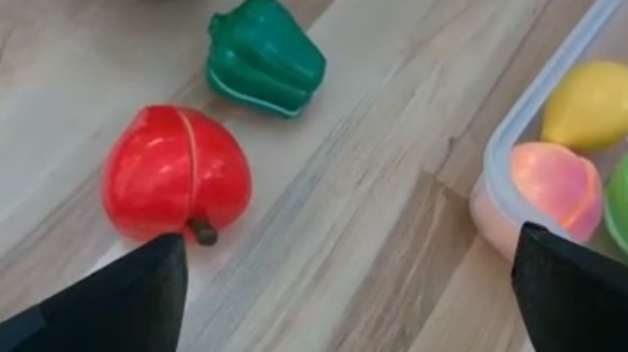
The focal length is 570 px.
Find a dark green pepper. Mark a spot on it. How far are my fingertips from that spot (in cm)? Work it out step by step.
Where the fingertips would meet: at (346, 255), depth ~ 11.0 cm
Dark green pepper: at (266, 55), depth ~ 25.3 cm
Forward = object depth - fingertip depth = 25.3 - 11.0 = 14.3 cm
Right of the fingertips ~ -2.2 cm
Down from the fingertips ~ -6.3 cm
Straight-line distance = sqrt(forward**2 + right**2 + down**2) = sqrt(14.3**2 + (-2.2)**2 + (-6.3)**2) = 15.8 cm
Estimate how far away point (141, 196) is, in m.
0.21
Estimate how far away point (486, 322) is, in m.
0.26
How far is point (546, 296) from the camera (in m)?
0.09
